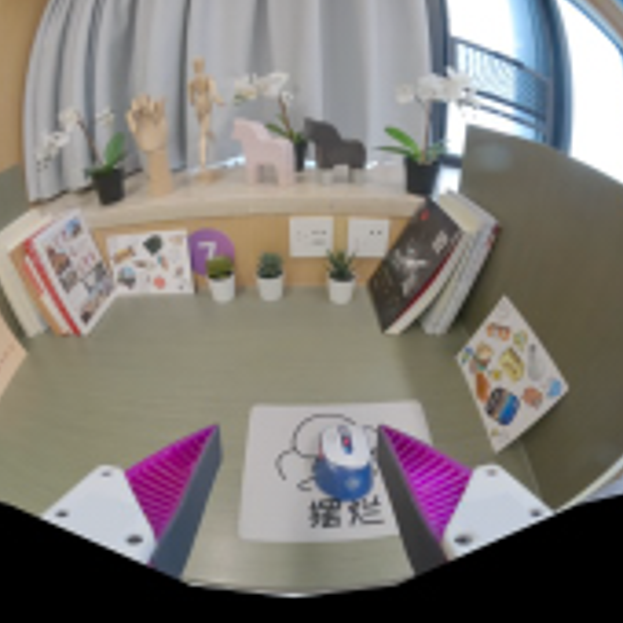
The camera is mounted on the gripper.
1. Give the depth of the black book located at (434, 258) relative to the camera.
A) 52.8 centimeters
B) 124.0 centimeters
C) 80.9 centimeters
A) 52.8 centimeters
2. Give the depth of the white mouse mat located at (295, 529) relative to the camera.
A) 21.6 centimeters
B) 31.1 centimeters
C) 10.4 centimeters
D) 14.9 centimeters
B) 31.1 centimeters
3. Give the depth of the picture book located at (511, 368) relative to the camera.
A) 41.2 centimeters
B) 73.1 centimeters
A) 41.2 centimeters
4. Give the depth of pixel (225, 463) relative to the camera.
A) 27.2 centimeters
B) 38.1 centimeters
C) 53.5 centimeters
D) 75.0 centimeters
B) 38.1 centimeters
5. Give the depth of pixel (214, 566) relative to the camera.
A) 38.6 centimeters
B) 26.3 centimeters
B) 26.3 centimeters
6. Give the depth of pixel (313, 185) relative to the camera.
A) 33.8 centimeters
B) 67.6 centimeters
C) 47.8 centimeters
B) 67.6 centimeters
